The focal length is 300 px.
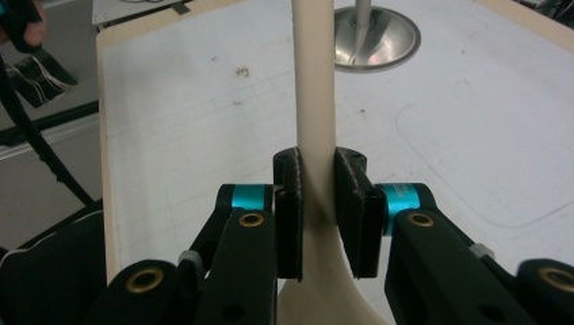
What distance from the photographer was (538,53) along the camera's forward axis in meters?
0.33

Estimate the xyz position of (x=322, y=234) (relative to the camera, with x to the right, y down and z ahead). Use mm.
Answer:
(13, 25, 102)

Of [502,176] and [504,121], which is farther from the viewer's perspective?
[504,121]

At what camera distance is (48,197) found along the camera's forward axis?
1.12 meters

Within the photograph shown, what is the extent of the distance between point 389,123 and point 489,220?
0.12 m

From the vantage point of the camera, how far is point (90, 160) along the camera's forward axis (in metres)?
1.18

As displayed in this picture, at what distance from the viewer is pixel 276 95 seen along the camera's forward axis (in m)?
0.33

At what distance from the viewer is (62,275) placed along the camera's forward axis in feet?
1.05

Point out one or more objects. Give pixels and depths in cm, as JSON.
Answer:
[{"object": "handle", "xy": [314, 102], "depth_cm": 8.9}]

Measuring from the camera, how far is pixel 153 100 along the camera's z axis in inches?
13.73

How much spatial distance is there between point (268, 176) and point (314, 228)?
0.17 metres

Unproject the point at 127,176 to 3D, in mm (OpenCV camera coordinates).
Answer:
(-154, 14, 284)

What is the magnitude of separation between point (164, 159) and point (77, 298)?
17.5cm

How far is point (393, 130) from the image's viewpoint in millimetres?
283

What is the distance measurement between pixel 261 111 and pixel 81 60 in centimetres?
181.9

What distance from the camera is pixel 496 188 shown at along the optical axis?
23.6 cm

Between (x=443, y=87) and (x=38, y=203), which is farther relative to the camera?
(x=38, y=203)

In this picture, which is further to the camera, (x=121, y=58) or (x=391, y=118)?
(x=121, y=58)
